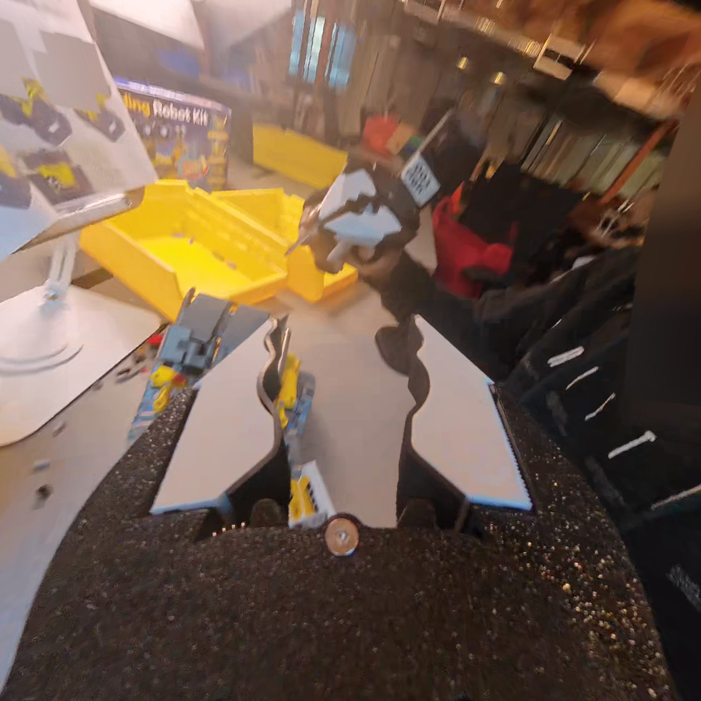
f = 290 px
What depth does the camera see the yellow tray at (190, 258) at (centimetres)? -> The depth is 57.1 centimetres.
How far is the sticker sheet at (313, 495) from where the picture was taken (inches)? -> Approximately 12.4 inches.
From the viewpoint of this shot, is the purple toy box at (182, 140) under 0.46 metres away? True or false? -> False
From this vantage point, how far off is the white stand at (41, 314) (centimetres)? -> Around 36.7 centimetres.
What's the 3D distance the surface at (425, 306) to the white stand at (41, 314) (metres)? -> About 0.501 metres.
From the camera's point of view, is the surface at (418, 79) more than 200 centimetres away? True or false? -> True
